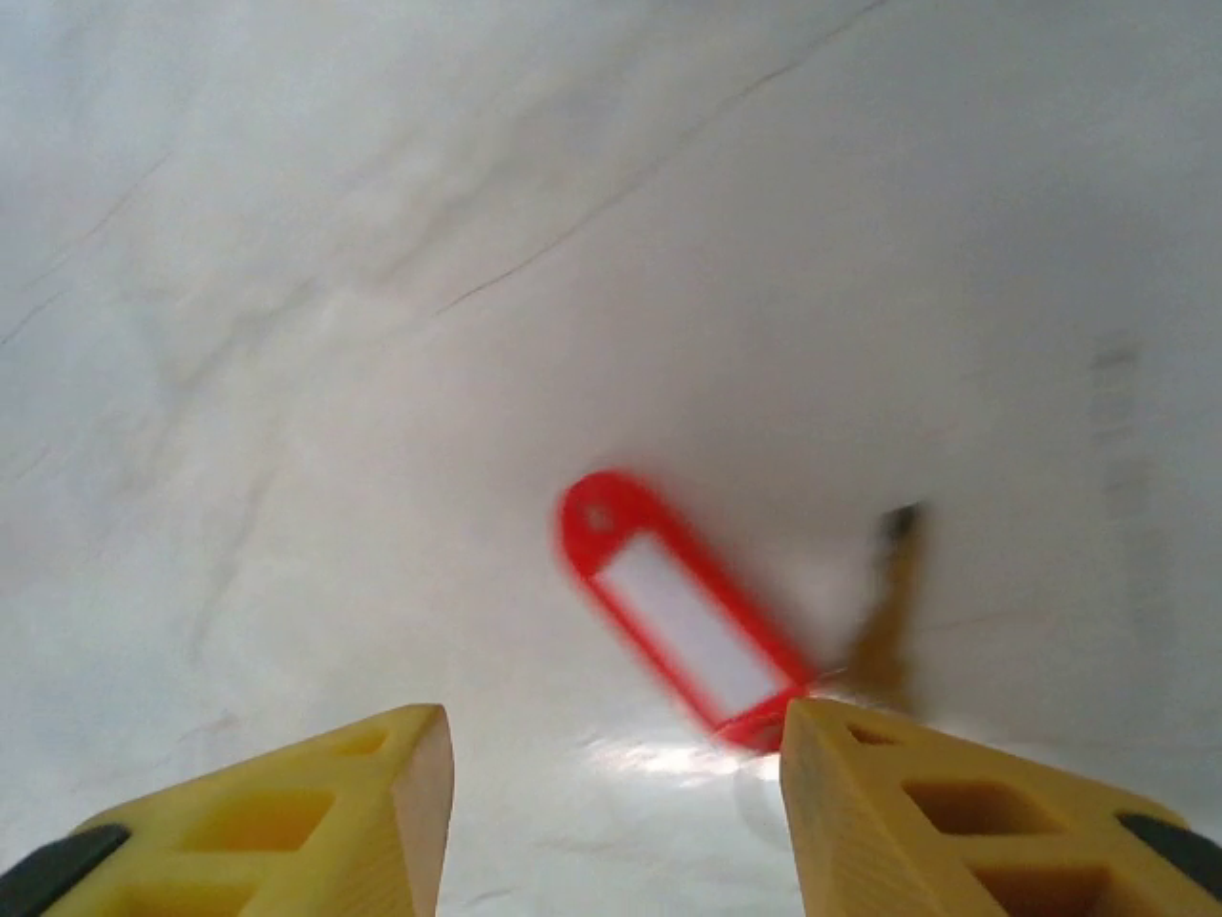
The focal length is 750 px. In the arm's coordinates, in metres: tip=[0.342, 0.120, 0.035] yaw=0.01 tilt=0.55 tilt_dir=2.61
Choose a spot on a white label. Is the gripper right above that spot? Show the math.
White label: at (701, 640)
Where the gripper would land: (687, 666)
Offset right in the image ≈ 0.002 m
Offset up in the image ≈ 0.004 m
Image right, in the arm's axes = (cos(yaw), sin(yaw)) = (cos(0.01), sin(0.01)) = (1.000, 0.010)
Image up, in the arm's axes = (-sin(yaw), cos(yaw)) = (-0.010, 1.000)
Move = offset right × image right + offset up × image up = 0.002 × (1.000, 0.010) + 0.004 × (-0.010, 1.000) = (0.002, 0.004) m
Goal = tip + move = (0.342, 0.120) + (0.002, 0.004) = (0.344, 0.124) m
Length of the move = √(0.002² + 0.004²) = 0.004 m
Lined up (within 0.02 m)? 0.004 < 0.02, so yes
